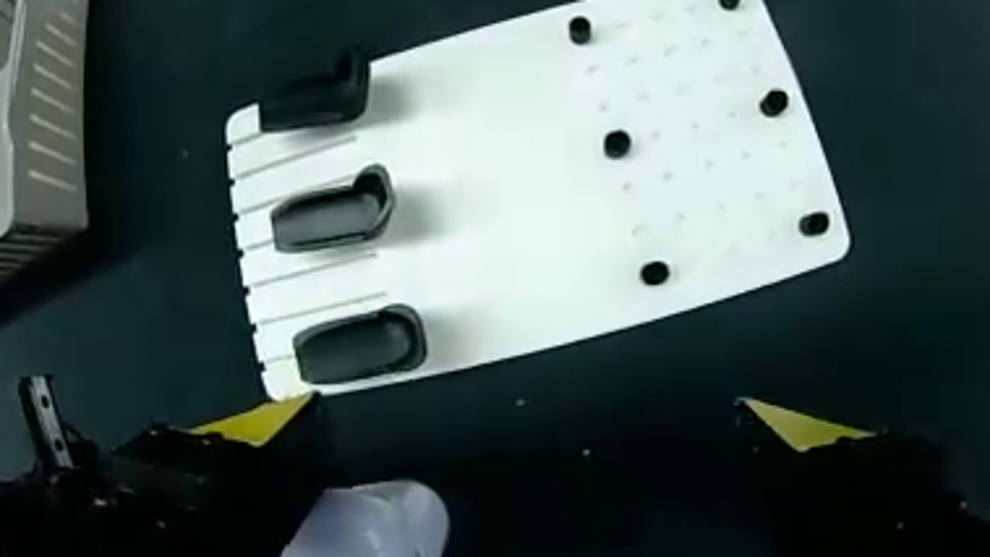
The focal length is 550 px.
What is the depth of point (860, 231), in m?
0.24
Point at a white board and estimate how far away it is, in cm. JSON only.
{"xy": [547, 163], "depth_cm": 25.6}
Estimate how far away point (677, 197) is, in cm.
24.8
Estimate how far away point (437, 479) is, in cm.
24.4
